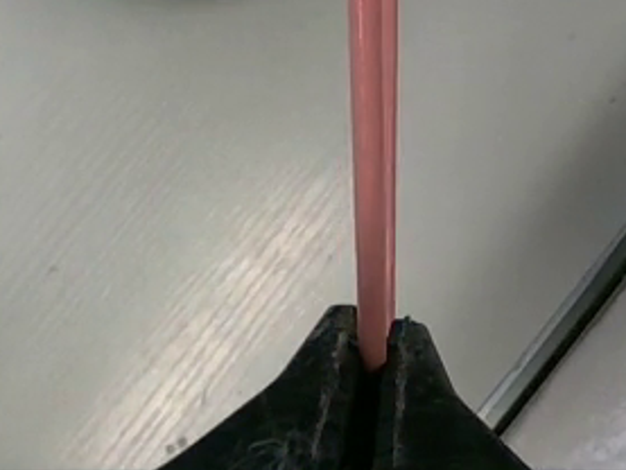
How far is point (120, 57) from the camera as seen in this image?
0.353 metres

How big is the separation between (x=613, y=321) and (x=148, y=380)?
0.181m

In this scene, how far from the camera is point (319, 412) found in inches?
3.92

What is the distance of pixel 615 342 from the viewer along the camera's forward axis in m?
0.326

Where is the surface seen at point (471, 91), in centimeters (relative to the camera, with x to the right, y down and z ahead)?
(6.1, -5.5, 33.5)

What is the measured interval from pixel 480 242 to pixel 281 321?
0.082 metres

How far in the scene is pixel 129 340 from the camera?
0.355 metres

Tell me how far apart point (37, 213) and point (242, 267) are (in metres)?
0.083

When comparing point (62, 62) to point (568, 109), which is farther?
point (62, 62)

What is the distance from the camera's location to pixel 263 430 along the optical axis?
0.095 metres

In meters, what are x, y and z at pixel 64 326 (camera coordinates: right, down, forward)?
(-0.096, 0.036, 0.358)

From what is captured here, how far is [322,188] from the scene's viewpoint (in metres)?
0.344

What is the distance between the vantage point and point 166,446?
0.354 m

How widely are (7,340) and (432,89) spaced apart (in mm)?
192

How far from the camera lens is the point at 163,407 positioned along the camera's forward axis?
35.4 cm

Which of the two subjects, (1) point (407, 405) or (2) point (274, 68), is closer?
(1) point (407, 405)

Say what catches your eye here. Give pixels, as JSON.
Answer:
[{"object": "thin red-pink wire hanger", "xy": [369, 25]}]

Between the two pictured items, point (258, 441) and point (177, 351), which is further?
point (177, 351)
